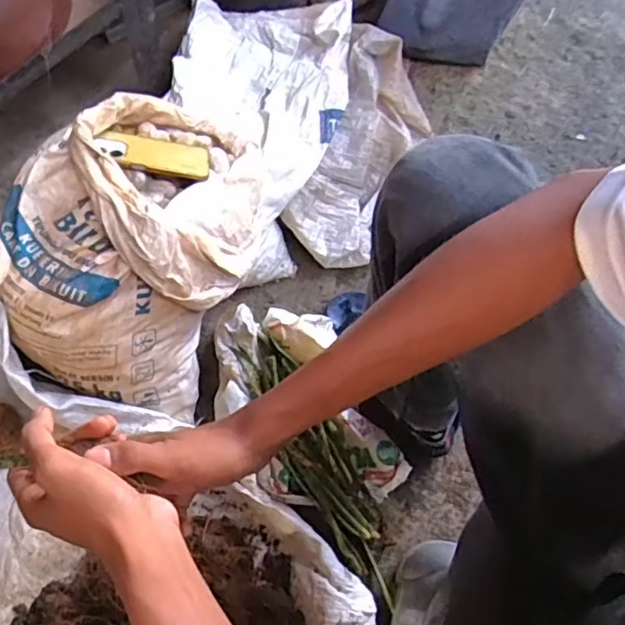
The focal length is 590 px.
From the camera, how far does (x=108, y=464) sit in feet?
1.16

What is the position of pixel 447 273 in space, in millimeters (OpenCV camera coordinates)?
(80, -24, 391)

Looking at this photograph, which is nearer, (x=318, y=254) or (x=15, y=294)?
(x=15, y=294)

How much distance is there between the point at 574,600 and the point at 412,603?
26.2cm

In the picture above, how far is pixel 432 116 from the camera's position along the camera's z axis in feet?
3.73

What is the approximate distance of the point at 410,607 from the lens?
0.72 metres

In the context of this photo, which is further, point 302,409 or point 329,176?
point 329,176

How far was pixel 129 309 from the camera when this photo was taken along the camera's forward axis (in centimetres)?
74.3

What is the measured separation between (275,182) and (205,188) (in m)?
0.17

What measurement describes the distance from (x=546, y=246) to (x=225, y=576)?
1.850 feet

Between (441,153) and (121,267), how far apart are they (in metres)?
0.43

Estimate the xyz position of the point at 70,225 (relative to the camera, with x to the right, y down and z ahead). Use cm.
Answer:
(-31.9, -11.3, 73.8)

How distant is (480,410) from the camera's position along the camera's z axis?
510 mm

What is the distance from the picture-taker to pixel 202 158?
845 mm

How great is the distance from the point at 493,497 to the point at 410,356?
214mm

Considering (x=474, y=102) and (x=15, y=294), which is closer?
(x=15, y=294)

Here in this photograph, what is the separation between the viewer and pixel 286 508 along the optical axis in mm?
792

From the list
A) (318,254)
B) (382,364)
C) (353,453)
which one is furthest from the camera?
(318,254)

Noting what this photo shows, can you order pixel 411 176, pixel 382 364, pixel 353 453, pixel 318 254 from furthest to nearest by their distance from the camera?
1. pixel 318 254
2. pixel 353 453
3. pixel 411 176
4. pixel 382 364

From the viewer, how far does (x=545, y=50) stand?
1.23 metres

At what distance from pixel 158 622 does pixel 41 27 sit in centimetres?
73.7

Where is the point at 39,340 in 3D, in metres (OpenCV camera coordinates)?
(-0.355, 0.036, 0.717)

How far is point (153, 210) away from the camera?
2.339ft
